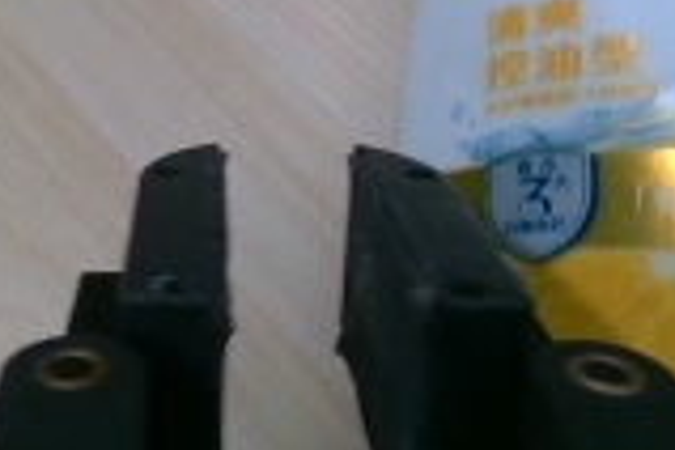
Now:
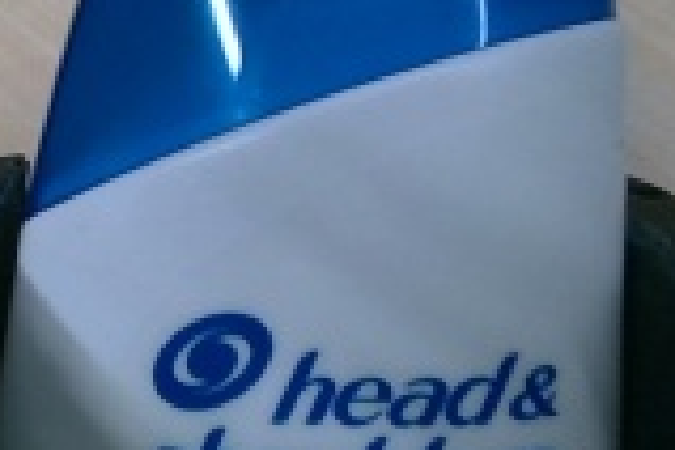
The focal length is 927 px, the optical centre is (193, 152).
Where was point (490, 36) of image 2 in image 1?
moved
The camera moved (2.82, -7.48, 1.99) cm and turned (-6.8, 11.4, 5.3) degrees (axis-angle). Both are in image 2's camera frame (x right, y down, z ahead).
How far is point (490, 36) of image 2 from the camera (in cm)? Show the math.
Same point in image 1: it moved, so can't triangulate
Depth by eye ~ 7.4 cm
